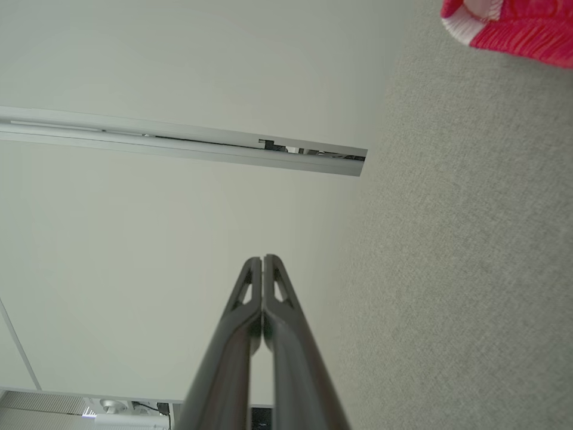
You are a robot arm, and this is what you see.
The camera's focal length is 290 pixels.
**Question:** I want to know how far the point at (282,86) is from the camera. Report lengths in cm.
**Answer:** 63.5

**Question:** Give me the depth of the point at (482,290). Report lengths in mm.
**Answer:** 173

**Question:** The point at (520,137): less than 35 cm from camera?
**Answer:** yes

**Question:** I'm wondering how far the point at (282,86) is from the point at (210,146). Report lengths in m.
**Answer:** 0.202

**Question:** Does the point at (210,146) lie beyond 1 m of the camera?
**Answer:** no

